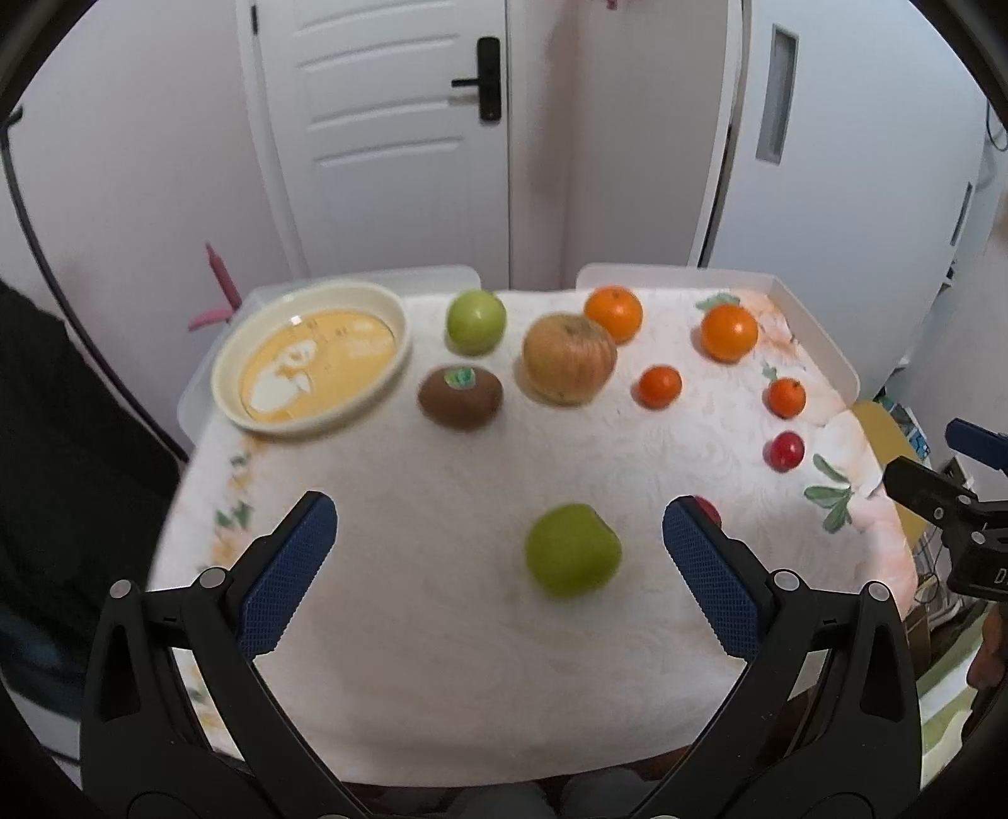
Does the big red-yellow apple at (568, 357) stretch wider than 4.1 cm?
yep
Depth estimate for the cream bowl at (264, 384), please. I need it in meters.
0.315
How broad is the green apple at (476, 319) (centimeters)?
5.3
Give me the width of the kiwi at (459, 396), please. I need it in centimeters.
6.5
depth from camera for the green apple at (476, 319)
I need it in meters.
0.322
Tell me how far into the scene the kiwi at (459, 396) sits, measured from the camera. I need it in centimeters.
27.1
